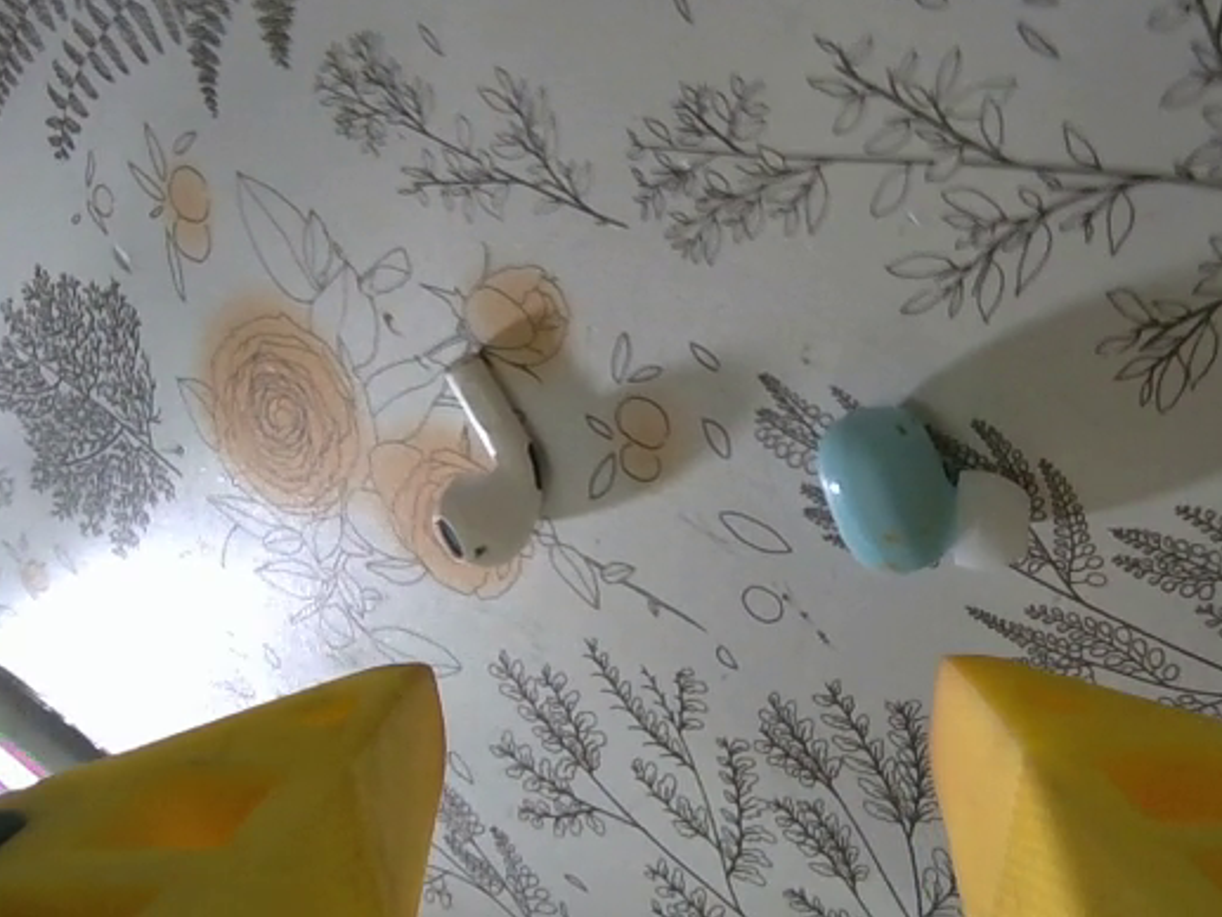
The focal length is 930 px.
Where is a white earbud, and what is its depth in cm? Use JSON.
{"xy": [488, 509], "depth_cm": 13.9}
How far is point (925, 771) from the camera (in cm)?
13.2
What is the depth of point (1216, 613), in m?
0.111
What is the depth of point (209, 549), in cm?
18.8
